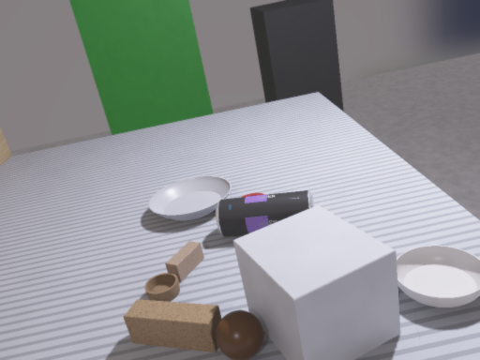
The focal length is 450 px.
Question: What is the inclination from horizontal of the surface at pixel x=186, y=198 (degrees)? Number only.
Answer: 2

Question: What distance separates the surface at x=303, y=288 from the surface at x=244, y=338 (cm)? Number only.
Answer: 8.6

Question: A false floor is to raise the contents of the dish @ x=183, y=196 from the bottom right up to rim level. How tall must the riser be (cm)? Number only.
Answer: 2.0

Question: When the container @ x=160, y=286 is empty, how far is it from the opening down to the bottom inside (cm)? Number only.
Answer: 1.2

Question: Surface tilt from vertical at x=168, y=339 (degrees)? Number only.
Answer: 0

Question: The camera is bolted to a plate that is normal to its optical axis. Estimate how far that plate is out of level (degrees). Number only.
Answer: 67

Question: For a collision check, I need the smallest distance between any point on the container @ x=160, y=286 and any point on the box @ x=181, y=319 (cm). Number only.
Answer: 3.4

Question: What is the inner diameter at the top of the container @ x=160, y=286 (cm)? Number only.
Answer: 3.5

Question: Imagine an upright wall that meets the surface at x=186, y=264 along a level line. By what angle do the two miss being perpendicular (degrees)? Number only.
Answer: 89

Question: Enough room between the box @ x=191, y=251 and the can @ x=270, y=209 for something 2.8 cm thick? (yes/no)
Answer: Yes

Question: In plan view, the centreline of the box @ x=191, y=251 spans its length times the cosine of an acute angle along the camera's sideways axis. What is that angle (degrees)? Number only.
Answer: 60

